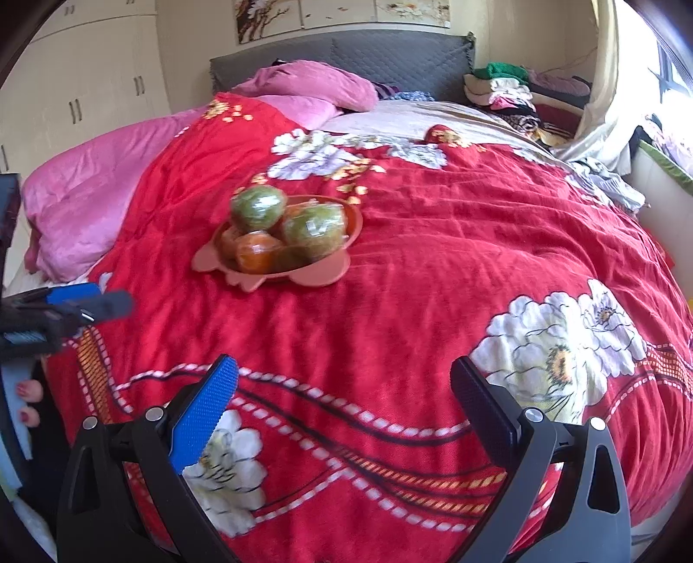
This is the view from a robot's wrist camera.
### In three-dimensional space, how far apart are the bowl at [277, 263] and the bedspread at [433, 268]? Roughly is fine. Reply in plain English.
Around 13 cm.

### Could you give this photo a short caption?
Robot gripper in a bedroom

### Can you tell how far the bowl at [277, 263] is from the camera? Roughly is fine. Reply in plain English.
22 cm or so.

### Check whether the distance from the camera to the bedspread at [433, 268] is below 10 cm. Write 1 for yes and 0 for no.
0

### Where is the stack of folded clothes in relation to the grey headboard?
Next to it, on the right

### What's the z-distance of pixel [505, 350] from the camera? Roughly is fine. Reply in plain English.
Roughly 14 cm.

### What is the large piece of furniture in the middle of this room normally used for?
It is a bed, normally used for sleeping and resting.

